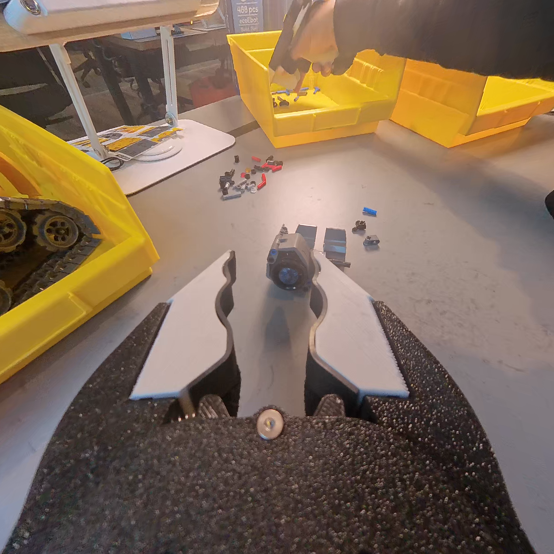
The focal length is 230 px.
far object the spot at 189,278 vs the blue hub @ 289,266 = The spot at 189,278.
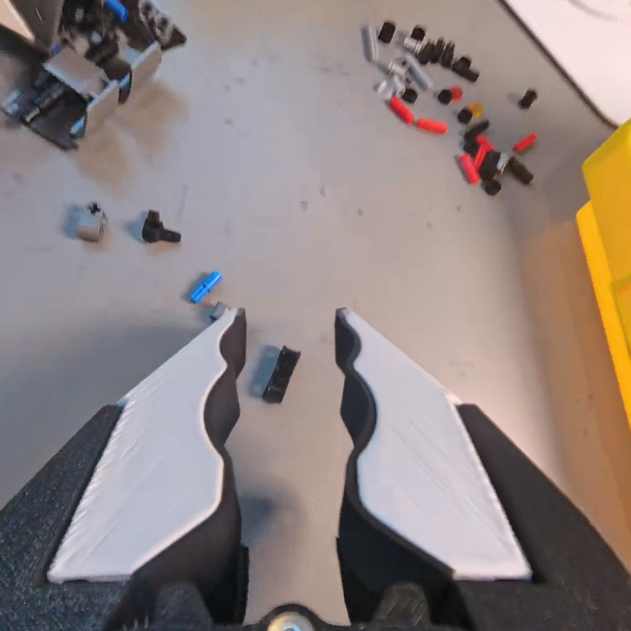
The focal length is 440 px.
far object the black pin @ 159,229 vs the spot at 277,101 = The spot at 277,101.
